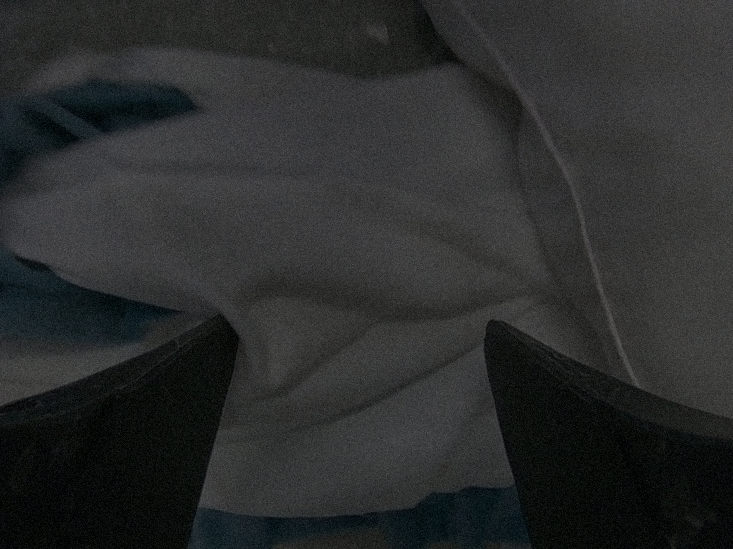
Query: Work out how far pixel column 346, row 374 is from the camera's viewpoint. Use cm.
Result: 16.8 centimeters.
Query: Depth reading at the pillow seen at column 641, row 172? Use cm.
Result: 11.8 centimeters.
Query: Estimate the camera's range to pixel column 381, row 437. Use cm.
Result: 18.3 centimeters.
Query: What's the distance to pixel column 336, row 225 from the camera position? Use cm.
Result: 14.6 centimeters.
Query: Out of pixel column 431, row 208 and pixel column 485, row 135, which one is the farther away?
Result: Pixel column 485, row 135.
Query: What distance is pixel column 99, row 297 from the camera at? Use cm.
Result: 13.7 centimeters.
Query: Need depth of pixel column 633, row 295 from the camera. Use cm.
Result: 12.8 centimeters.
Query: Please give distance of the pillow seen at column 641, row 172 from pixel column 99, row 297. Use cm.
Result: 16.0 centimeters.
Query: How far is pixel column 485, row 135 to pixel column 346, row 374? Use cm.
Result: 11.1 centimeters.
